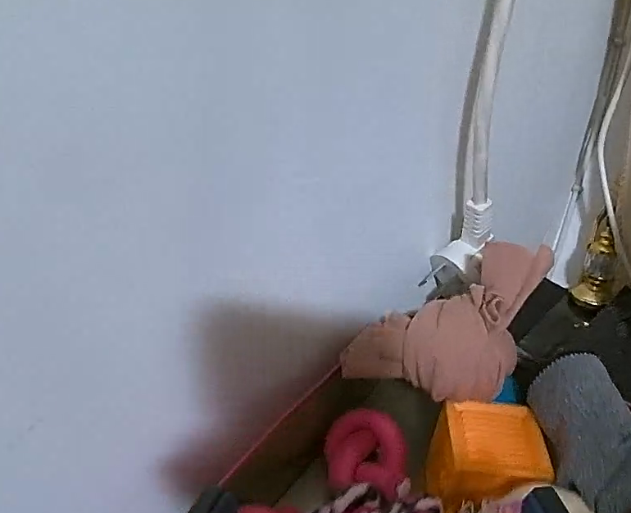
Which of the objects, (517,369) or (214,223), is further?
(517,369)

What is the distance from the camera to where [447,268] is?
0.321m

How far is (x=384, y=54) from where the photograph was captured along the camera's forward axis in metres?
0.220

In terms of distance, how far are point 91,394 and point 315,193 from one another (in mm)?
125

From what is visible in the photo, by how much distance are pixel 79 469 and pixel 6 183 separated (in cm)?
11.6

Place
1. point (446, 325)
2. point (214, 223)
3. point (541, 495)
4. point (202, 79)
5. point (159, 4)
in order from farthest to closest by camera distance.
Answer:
1. point (446, 325)
2. point (214, 223)
3. point (202, 79)
4. point (159, 4)
5. point (541, 495)

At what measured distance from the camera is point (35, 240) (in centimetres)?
13.7

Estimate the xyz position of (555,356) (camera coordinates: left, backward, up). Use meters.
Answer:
(-0.217, -0.413, -0.085)

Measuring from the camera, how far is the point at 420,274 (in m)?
0.324

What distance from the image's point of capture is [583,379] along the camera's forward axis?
0.744 ft

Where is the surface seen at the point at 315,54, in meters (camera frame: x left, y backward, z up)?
(0.002, -0.192, 0.082)

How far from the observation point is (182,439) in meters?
0.213

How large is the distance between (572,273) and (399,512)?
448 mm

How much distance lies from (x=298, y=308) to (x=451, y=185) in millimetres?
135

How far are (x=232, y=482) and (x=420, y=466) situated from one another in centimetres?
12.0

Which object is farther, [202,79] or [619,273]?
[619,273]

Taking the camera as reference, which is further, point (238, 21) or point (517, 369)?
point (517, 369)

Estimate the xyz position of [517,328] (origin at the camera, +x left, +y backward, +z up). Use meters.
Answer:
(-0.192, -0.450, -0.065)

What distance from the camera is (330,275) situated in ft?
0.832

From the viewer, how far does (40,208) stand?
0.135 metres

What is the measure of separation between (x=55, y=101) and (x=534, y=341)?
0.431 m

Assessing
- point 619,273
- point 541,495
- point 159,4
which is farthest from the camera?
point 619,273

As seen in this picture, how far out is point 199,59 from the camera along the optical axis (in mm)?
157
